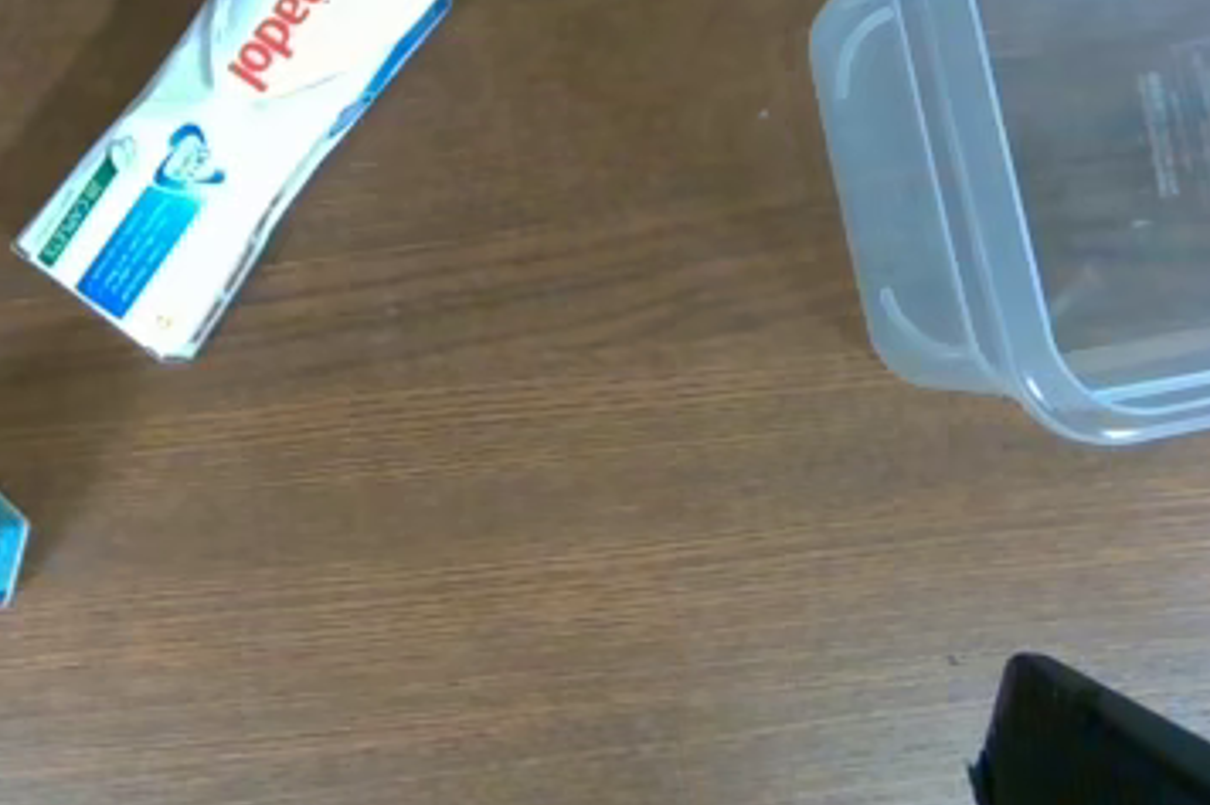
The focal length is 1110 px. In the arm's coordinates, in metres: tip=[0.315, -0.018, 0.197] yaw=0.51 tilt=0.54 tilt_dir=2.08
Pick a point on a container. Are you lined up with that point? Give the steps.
Container: pixel (1181, 28)
Spot straight below the gripper: (456, 517)
Gap right in the image ≈ 0.205 m
Gap up in the image ≈ 0.140 m
Image right, in the arm's axes = (cos(yaw), sin(yaw)) = (cos(0.51), sin(0.51)) = (0.873, 0.488)
Image up, in the arm's axes = (-sin(yaw), cos(yaw)) = (-0.488, 0.873)
Move = gap right * image right + gap up * image up = 0.205 * (0.873, 0.488) + 0.140 * (-0.488, 0.873) = (0.111, 0.222) m
New position = tip + move = (0.315, -0.018) + (0.111, 0.222) = (0.426, 0.204) m
Distance to move = sqrt(0.111^2 + 0.222^2) = 0.248 m
Lined up (within 0.02 m)? 0.248 >= 0.02, so no
